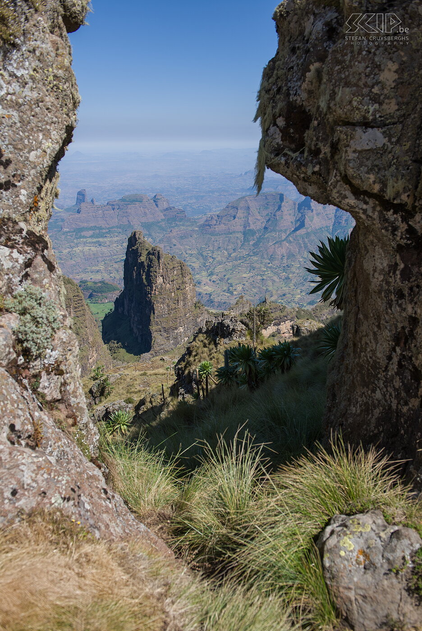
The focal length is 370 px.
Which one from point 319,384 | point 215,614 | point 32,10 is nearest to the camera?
point 215,614

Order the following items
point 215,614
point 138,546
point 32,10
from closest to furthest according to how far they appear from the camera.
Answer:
1. point 215,614
2. point 138,546
3. point 32,10

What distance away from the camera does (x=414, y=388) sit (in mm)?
3891

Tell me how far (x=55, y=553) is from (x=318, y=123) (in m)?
4.96

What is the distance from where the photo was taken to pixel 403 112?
12.0ft

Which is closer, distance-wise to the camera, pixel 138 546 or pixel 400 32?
pixel 138 546

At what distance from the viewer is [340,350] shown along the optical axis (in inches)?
213

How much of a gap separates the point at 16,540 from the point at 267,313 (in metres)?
28.9

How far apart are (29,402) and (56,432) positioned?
0.41 metres

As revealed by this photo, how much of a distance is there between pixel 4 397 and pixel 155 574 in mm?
1856

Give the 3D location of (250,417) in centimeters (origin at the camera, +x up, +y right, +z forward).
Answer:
(-194, 76, 698)

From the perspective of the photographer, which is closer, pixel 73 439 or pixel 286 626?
pixel 286 626

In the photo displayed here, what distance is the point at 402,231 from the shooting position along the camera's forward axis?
12.4 ft

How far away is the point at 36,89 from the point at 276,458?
5626mm

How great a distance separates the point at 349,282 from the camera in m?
5.03

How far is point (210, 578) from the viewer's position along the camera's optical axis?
124 inches

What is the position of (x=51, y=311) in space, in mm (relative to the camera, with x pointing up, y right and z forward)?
(41, -1702, 3924)

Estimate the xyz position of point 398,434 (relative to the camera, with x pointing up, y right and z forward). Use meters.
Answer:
(-1.31, 2.06, 4.05)

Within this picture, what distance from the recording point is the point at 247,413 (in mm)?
7586

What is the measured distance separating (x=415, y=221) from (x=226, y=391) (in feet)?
34.3

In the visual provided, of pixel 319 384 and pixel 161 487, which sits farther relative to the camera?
pixel 319 384

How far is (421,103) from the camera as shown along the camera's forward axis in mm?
3592

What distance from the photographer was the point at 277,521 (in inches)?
131
